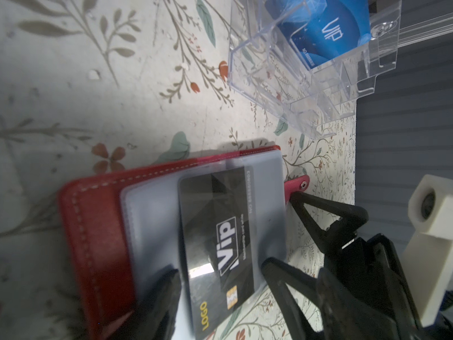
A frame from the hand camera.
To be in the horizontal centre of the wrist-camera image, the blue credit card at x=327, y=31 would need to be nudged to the left.
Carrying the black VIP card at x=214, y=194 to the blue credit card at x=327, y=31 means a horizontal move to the right in the frame.
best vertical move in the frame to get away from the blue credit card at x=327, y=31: down
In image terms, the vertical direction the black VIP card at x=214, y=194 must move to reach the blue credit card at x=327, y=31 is up.
